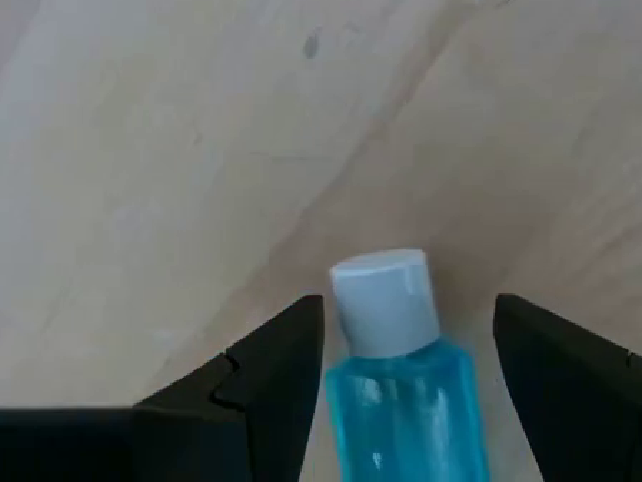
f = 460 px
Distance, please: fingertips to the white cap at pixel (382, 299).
7 millimeters.
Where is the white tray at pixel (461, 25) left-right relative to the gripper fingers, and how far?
No white tray in view, so I can't say.
